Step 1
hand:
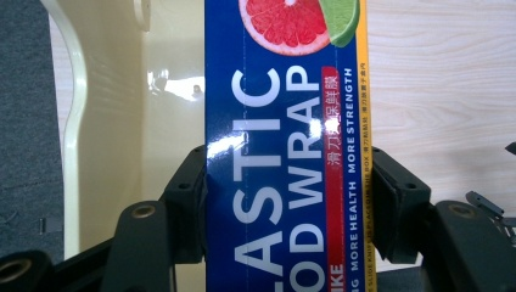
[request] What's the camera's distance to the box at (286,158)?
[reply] Around 81 millimeters.
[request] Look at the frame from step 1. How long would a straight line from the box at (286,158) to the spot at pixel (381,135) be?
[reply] Around 373 millimeters.
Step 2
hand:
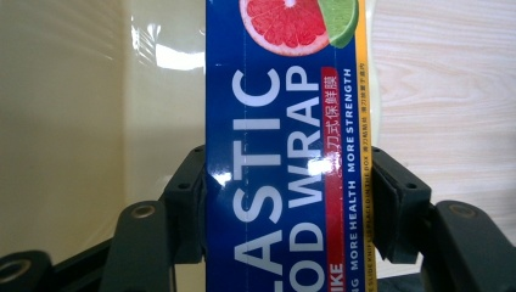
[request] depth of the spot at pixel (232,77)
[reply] Around 81 millimeters.
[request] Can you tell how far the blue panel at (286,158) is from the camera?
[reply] Around 81 millimeters.
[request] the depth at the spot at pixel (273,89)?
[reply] Around 82 millimeters.
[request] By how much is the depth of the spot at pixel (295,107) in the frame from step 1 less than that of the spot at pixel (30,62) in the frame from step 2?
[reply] 35 millimeters.
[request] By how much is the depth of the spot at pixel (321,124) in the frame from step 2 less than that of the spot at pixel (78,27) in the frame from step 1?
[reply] 113 millimeters.
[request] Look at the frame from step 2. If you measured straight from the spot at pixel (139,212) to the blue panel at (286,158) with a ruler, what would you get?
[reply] Around 43 millimeters.
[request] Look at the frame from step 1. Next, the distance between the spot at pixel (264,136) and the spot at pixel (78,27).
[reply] Around 196 millimeters.
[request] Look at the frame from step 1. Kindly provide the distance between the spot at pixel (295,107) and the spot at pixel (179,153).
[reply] Around 295 millimeters.
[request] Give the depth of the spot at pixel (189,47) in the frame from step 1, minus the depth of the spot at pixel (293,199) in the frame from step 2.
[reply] 266 millimeters.
